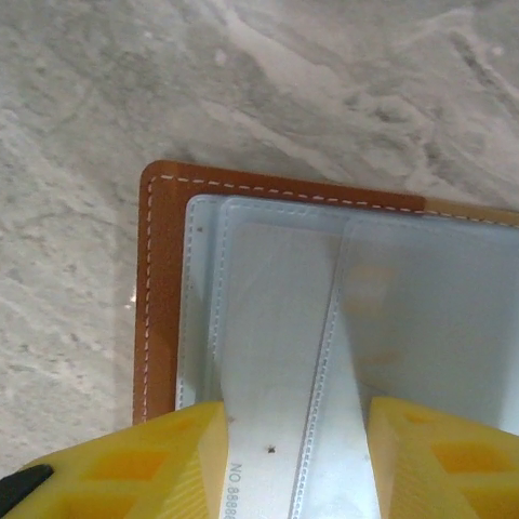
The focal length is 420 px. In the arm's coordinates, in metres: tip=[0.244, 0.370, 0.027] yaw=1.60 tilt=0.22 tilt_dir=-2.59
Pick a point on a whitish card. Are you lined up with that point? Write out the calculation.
Whitish card: at (273, 427)
Where the gripper would land: (301, 407)
Offset right in the picture ~ -0.006 m
Offset up in the picture ~ -0.007 m
Picture right, in the arm's axes = (cos(yaw), sin(yaw)) = (cos(1.60), sin(1.60)) = (-0.029, 1.000)
Picture up, in the arm's axes = (-sin(yaw), cos(yaw)) = (-1.000, -0.029)
Move = offset right * picture right + offset up * picture up = -0.006 * (-0.029, 1.000) + (-0.007) * (-1.000, -0.029) = (0.007, -0.006) m
Goal = tip + move = (0.244, 0.370) + (0.007, -0.006) = (0.251, 0.364) m
Length of the move = sqrt(0.007**2 + (-0.006)**2) = 0.009 m
Lined up (within 0.02 m)? 0.009 < 0.02, so yes
